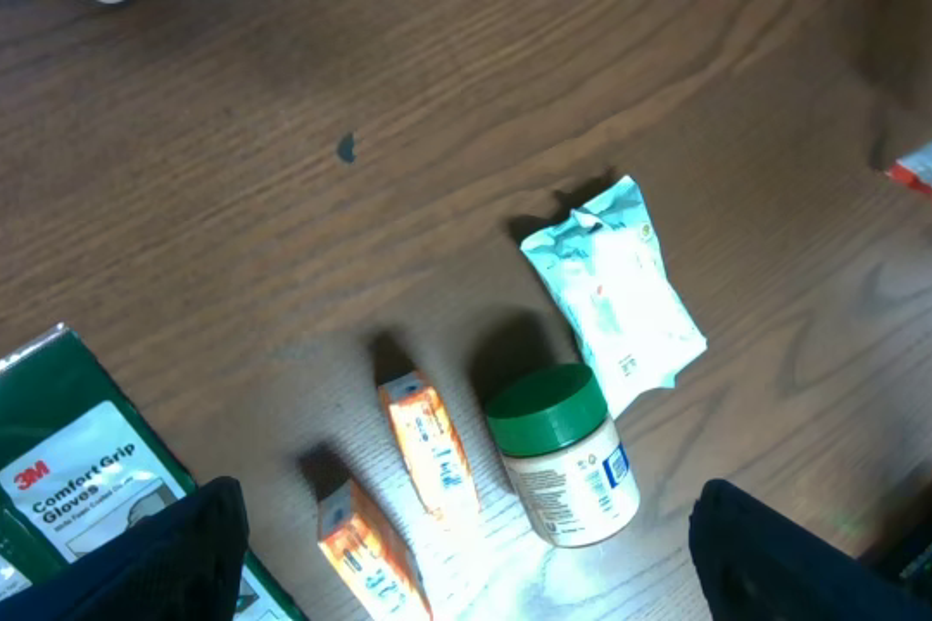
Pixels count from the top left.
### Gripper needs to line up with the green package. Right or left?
left

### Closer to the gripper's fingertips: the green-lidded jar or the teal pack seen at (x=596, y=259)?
the green-lidded jar

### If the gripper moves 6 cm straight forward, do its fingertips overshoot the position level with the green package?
no

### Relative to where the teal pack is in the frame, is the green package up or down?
down

